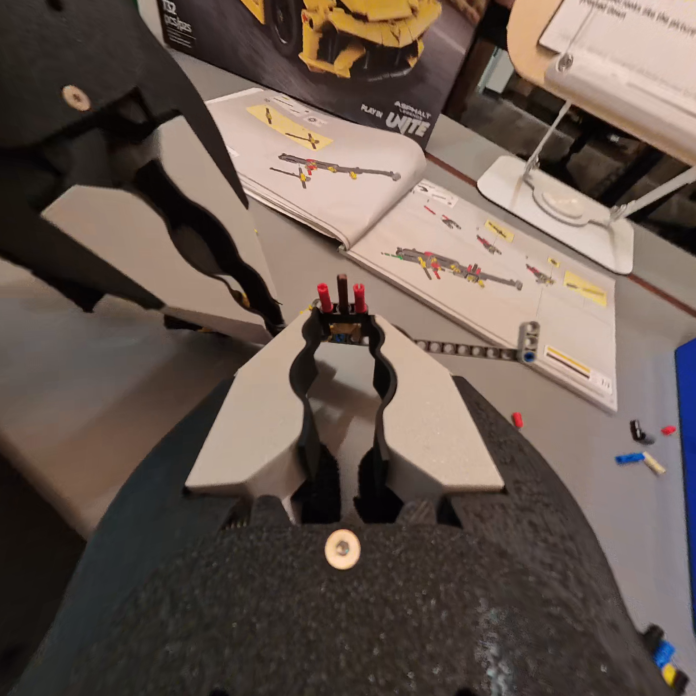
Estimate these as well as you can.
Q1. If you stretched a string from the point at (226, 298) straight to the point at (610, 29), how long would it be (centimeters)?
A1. 40.8 centimeters

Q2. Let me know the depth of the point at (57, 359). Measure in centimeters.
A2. 16.8 centimeters

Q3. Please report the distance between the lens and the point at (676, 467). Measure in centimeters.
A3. 22.9 centimeters

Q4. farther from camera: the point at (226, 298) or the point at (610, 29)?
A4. the point at (610, 29)

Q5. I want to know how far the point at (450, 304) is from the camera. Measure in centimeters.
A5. 26.2 centimeters

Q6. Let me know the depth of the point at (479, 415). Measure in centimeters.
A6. 8.0 centimeters

